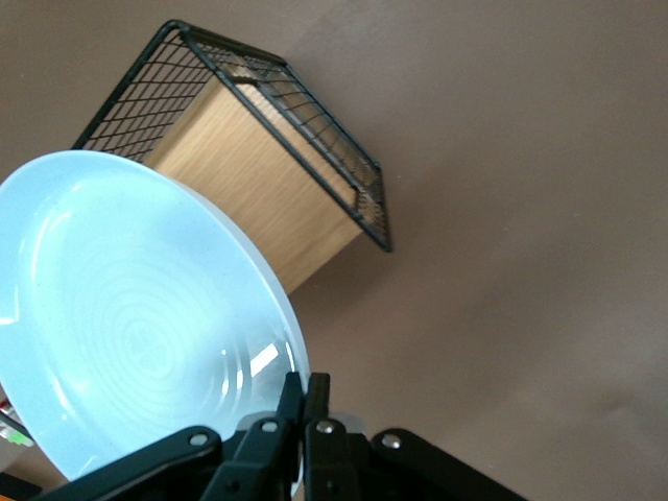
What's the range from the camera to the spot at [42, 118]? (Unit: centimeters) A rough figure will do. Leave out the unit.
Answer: 46
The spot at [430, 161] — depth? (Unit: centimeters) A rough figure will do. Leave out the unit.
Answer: 44
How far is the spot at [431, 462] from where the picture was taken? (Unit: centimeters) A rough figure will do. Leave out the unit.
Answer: 10
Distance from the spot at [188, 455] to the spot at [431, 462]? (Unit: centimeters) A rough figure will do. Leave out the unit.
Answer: 6
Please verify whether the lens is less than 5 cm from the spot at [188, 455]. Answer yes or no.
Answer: no
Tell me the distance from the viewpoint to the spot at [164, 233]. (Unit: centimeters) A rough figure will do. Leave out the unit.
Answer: 17
